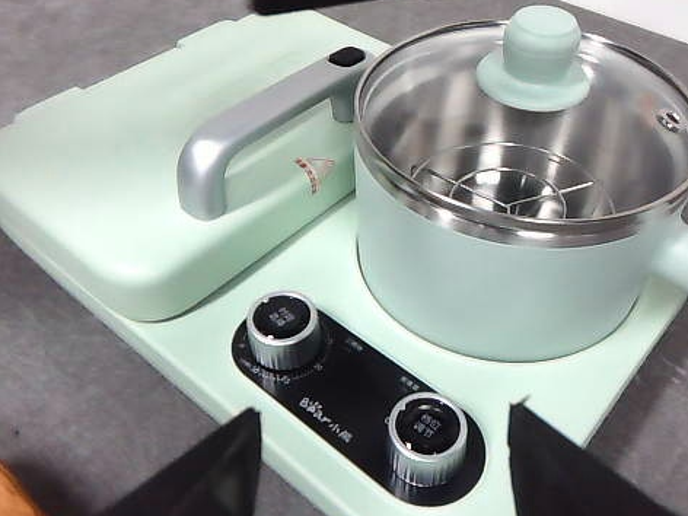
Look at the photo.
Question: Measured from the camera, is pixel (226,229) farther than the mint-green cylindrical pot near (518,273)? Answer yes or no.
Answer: yes

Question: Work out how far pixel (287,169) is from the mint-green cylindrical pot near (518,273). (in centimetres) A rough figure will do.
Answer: approximately 15 centimetres

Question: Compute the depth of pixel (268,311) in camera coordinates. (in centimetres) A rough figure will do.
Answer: approximately 31 centimetres

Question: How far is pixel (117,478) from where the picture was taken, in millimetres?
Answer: approximately 331 millimetres

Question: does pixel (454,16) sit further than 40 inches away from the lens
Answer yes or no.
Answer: no

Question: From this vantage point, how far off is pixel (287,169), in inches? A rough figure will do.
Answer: approximately 14 inches

